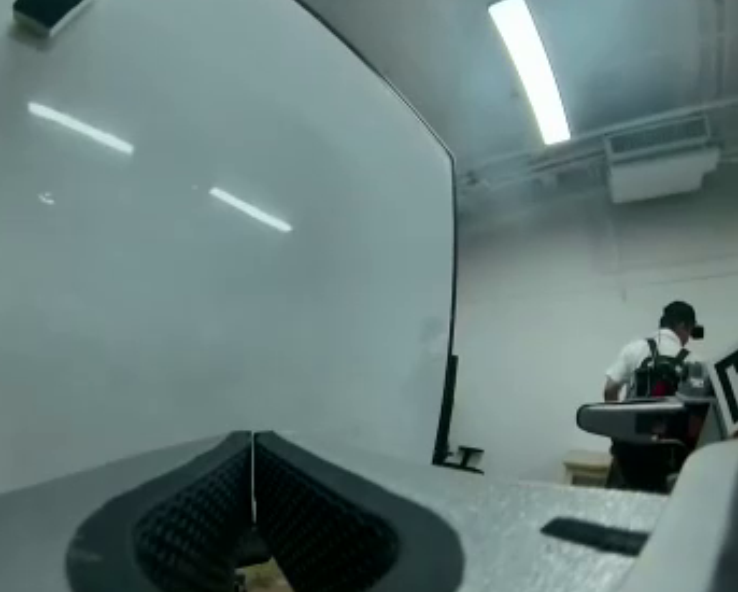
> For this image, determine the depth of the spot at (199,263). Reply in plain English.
0.33 m.
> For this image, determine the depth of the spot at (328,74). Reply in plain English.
0.57 m.
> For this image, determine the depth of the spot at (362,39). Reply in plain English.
2.09 m.
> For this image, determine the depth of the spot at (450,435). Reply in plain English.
3.48 m.
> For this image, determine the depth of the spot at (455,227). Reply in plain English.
0.98 m.
